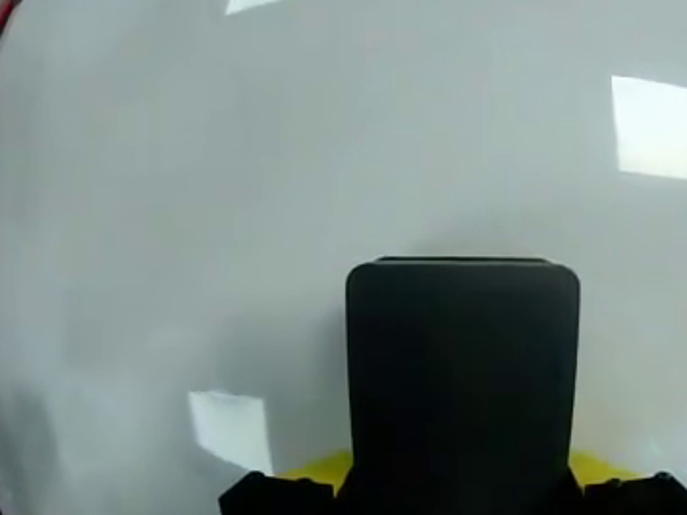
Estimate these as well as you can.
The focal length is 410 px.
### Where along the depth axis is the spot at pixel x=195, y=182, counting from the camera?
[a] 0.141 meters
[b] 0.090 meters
a

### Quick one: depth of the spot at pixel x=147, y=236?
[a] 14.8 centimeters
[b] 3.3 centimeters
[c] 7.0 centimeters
a

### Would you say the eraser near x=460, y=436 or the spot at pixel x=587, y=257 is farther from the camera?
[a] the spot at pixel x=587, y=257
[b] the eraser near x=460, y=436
a

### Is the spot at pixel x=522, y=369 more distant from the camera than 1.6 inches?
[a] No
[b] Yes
b

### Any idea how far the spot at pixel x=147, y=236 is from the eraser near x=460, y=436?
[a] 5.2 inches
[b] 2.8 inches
a

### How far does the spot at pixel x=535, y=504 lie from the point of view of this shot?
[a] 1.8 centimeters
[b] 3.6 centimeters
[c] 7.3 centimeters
c

